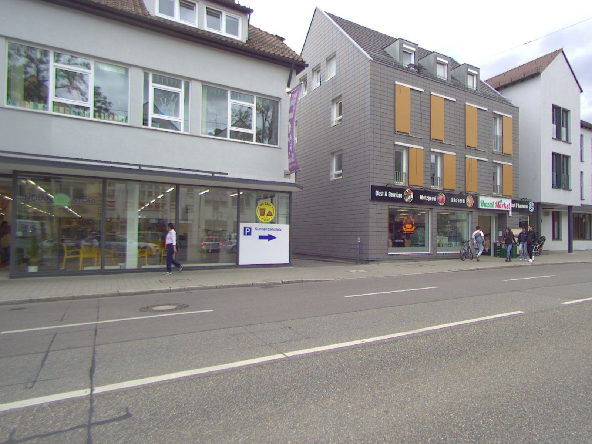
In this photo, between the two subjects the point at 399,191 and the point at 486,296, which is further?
the point at 399,191

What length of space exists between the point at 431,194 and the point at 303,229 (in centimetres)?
753

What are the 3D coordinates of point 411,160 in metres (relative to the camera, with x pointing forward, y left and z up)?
(17.60, -5.70, 2.92)

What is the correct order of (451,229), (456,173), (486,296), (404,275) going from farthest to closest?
(451,229) → (456,173) → (404,275) → (486,296)

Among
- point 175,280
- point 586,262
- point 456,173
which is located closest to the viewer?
point 175,280

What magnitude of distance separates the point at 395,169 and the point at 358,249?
416cm

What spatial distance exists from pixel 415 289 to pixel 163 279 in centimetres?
670

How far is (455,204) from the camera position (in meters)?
19.1

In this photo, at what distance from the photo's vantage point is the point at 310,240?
2104cm

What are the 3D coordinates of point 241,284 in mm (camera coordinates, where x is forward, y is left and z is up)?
(10018, 1479, -1636)

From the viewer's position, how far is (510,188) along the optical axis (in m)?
21.4

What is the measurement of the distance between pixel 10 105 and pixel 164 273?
20.4 ft

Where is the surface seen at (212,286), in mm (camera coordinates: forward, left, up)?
(9747, 2180, -1621)

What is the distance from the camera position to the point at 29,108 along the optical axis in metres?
11.0

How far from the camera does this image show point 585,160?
3103cm

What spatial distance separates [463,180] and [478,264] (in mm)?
6145

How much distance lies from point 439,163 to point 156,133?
1367 centimetres

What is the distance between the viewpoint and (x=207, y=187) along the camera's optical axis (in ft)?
52.0

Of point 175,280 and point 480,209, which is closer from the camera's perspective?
point 175,280

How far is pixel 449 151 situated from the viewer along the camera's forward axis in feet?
61.9

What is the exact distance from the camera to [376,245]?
16626 mm

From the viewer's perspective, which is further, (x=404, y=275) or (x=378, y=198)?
(x=378, y=198)

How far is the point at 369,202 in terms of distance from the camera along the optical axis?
1646cm
